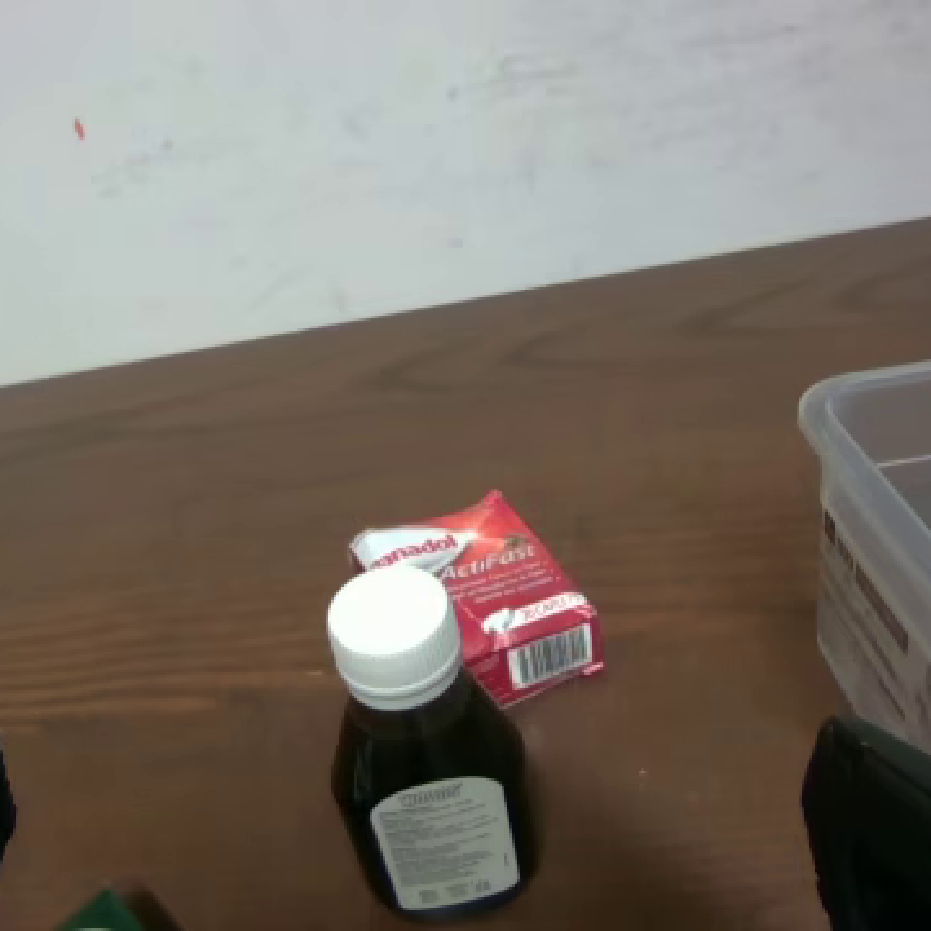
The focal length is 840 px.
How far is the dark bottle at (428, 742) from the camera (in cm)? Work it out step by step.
Real span: about 4.8 cm
Edge pixels: (336, 756), (515, 729)
Span in pixels = sqrt((515 - 336)^2 + (756 - 729)^2) = 181 px
Distance = focal length * real span / span in pixels = 840 * 4.8 / 181 = 22.3 cm
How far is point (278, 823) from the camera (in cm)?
28.2
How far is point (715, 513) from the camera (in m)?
0.369
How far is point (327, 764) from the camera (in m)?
0.298
